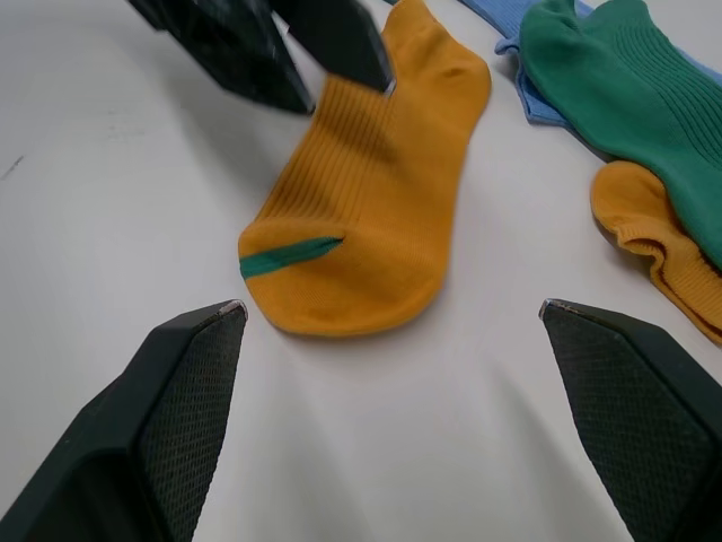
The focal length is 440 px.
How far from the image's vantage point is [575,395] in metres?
0.090

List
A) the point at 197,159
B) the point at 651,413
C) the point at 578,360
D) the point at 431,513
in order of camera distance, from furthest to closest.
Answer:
1. the point at 197,159
2. the point at 431,513
3. the point at 578,360
4. the point at 651,413

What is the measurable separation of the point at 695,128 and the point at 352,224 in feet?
0.604

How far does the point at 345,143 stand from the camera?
20.4 centimetres

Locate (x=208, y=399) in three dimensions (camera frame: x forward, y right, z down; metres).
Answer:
(0.079, -0.027, 0.023)

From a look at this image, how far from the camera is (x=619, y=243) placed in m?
0.180

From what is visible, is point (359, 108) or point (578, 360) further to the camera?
point (359, 108)

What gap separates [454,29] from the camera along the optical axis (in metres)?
0.271

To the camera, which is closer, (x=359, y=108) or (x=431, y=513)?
(x=431, y=513)

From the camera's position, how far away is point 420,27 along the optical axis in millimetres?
254

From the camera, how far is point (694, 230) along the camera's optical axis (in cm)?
19.6

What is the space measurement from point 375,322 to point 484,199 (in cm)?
8.8

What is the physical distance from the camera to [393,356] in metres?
0.160

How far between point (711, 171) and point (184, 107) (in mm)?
257

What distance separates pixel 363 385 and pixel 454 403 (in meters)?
0.032

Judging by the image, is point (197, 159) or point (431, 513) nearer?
point (431, 513)

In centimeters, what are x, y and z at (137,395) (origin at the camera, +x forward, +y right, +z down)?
(6.2, -3.2, 1.8)

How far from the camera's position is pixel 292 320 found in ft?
0.510

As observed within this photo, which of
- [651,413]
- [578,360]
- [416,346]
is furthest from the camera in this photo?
[416,346]

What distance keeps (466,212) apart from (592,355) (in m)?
0.124

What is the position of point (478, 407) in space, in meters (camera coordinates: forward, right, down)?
(0.154, 0.042, 0.048)

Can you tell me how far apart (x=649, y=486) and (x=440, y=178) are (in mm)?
155

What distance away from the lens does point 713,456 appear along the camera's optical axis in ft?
0.182
